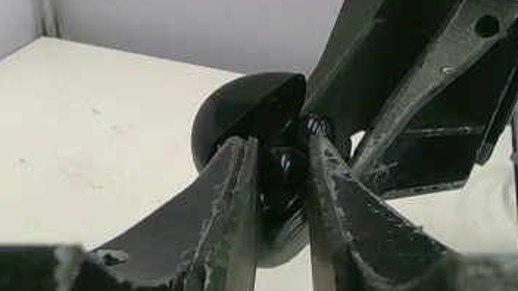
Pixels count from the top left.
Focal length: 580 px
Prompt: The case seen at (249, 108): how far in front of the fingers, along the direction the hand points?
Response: around 1.4 centimeters

